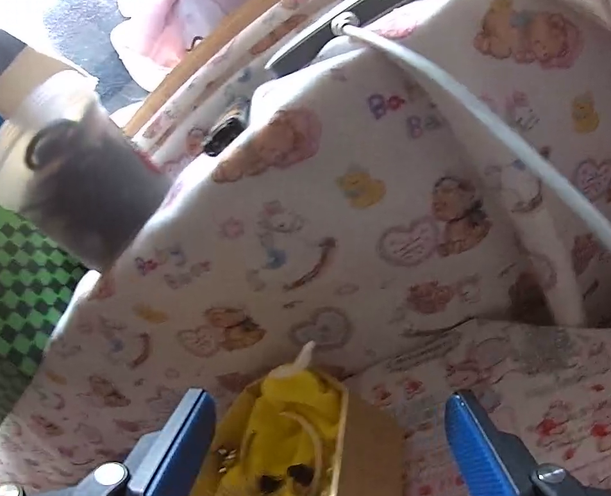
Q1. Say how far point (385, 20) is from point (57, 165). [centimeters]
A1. 18 cm

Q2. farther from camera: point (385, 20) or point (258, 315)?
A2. point (258, 315)

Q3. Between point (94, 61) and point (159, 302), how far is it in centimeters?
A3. 31 cm

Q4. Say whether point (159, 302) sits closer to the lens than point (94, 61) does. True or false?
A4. true

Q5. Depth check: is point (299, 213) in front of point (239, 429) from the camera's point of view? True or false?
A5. true

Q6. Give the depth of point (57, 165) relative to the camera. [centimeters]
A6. 18 cm

